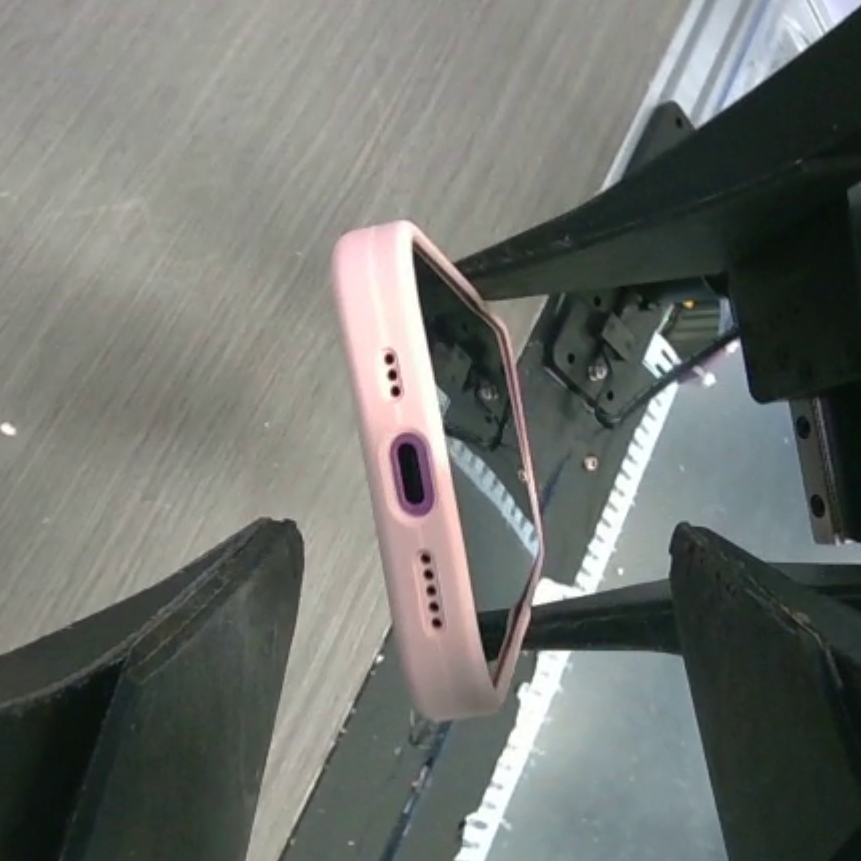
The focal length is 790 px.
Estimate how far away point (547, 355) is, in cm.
44.0
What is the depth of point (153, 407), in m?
0.306
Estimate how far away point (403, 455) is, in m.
0.107
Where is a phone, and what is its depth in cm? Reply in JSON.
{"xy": [429, 353], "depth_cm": 11.2}
